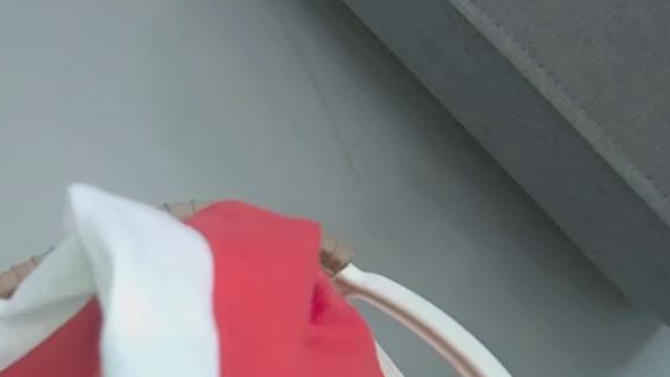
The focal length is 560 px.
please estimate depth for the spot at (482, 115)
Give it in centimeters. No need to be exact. I'd say 41cm.
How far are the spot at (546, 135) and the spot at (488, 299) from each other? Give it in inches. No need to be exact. 5in or so.
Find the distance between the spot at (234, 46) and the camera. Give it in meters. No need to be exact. 0.45m.
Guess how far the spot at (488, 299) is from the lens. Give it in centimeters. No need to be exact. The camera is 43cm from the spot at (488, 299).
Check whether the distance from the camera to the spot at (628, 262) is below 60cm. yep
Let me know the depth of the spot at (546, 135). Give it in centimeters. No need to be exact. That's 37cm.
